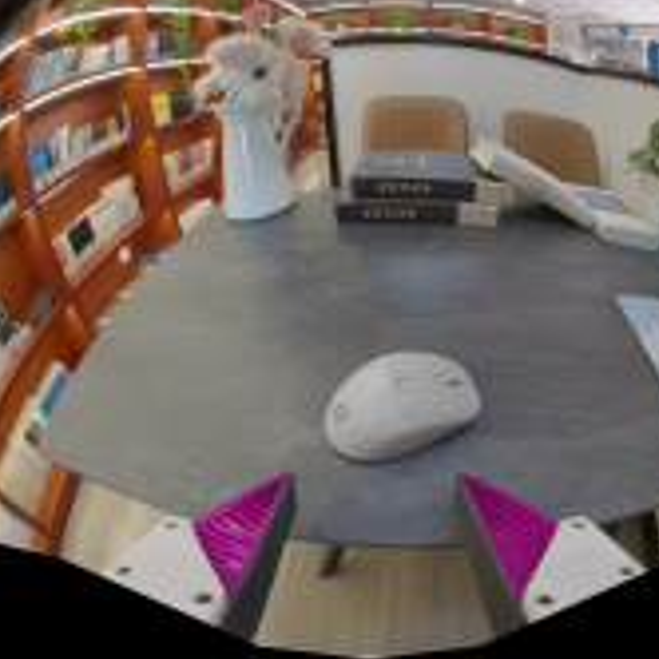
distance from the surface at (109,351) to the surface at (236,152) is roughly 35.3 cm
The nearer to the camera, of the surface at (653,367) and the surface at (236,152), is the surface at (653,367).
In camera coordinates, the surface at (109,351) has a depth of 34.4 cm.
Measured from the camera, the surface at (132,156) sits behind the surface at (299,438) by 122.5 cm.
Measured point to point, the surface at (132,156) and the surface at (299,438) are 190.8 cm apart.
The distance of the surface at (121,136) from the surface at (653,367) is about 211.3 cm.
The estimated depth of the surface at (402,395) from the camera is 20.6 cm.
